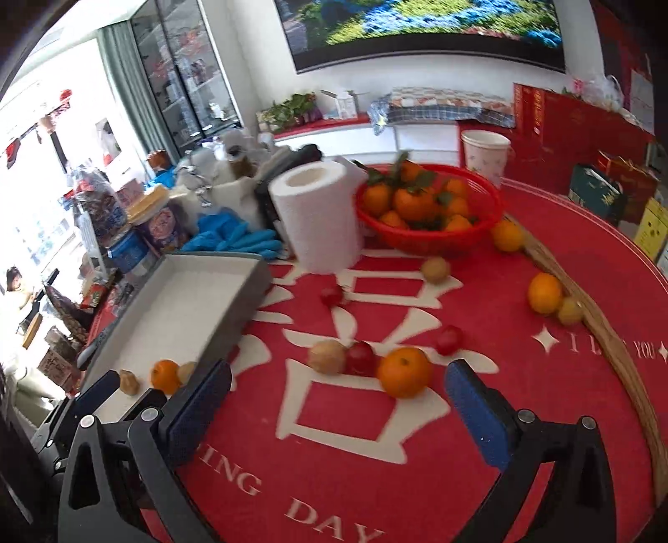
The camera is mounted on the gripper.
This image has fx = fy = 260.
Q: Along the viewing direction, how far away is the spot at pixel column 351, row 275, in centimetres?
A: 26.4 cm
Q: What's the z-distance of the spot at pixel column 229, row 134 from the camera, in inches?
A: 10.4 in
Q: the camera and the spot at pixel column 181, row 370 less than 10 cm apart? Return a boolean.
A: False
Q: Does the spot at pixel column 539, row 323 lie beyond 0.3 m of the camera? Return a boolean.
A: False
